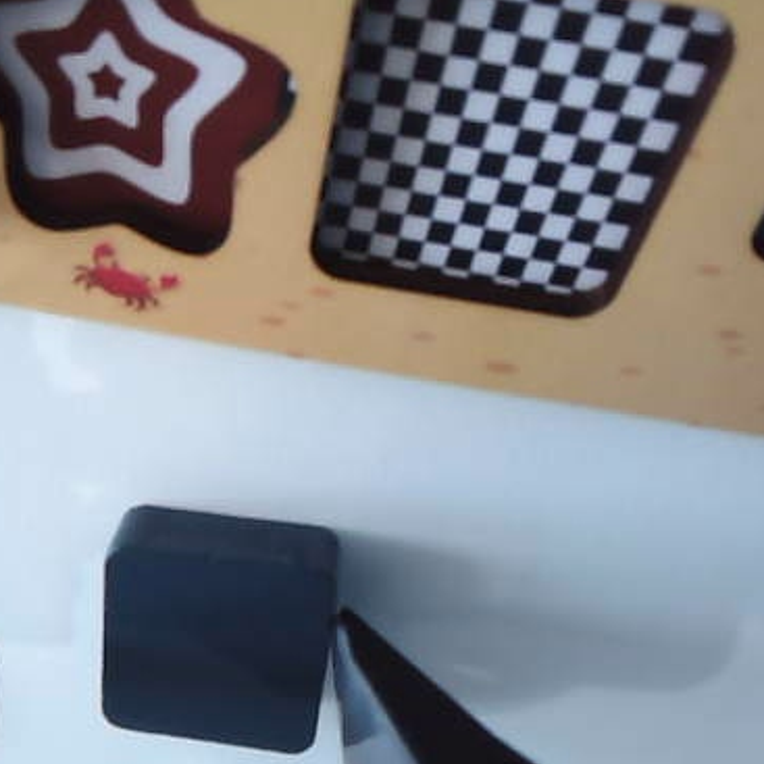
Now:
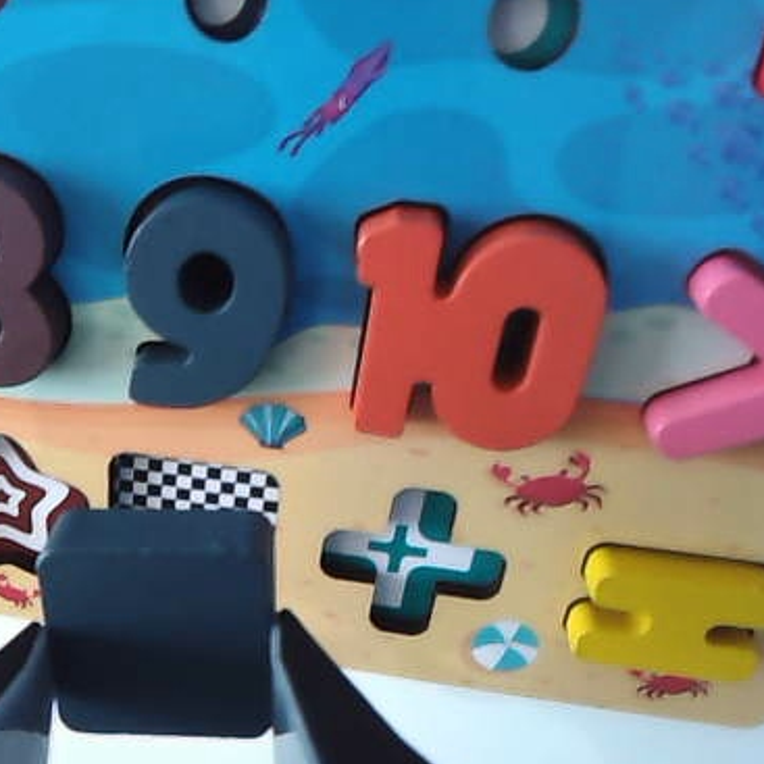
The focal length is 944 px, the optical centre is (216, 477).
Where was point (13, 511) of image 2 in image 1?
[128, 115]
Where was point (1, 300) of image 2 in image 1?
out of view
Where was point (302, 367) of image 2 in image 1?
out of view
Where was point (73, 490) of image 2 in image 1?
[261, 62]
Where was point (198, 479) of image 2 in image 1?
[532, 42]
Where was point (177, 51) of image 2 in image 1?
out of view
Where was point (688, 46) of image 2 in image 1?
out of view
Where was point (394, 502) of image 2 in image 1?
out of view
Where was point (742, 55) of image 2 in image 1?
out of view
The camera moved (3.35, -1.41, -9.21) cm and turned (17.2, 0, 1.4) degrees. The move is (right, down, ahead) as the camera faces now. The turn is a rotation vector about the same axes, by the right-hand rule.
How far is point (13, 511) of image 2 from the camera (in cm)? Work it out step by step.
Same point in image 1: (128, 115)
Lens distortion: small
Corrected for the turn = (128, 115) rotated by (-17.2, 0, -1.4) degrees = (129, 417)
Disparity in x = 129 - 13 = 116 px
Pixels from centre = 129 - 216 = -87 px
Depth = (focal length · move right - pixels from centre · move ahead) / disparity = (944 · 3.35 - (-87) · (-9.21)) / 116 = (3162.4 - 801.27) / 116 = 2361.13 / 116 = 20.4 cm
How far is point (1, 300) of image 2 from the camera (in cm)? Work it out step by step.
Same point in image 1: out of view, so can't triangulate
Depth ≈ 16.4 cm
